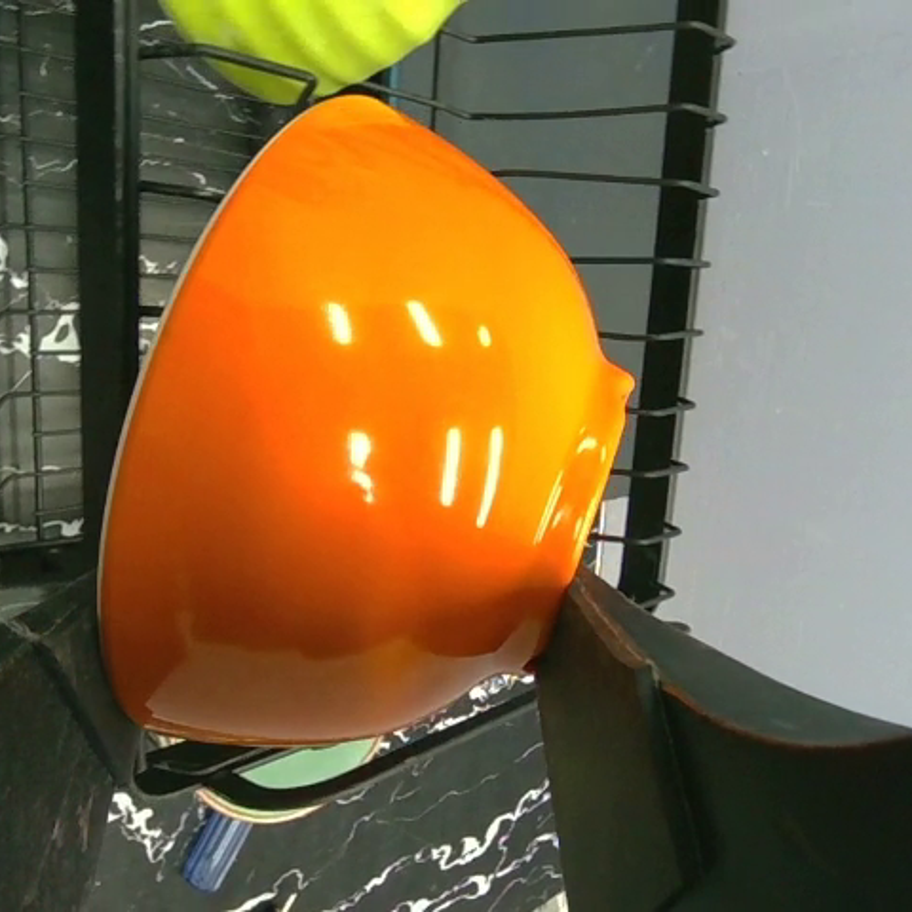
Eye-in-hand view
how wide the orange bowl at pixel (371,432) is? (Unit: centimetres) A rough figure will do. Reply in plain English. The real width of the orange bowl at pixel (371,432) is roughly 6cm.
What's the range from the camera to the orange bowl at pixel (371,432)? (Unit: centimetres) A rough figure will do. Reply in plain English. The orange bowl at pixel (371,432) is at a depth of 10cm.
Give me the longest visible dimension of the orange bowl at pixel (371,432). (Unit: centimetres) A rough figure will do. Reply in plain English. The maximum extent of the orange bowl at pixel (371,432) is roughly 9cm.
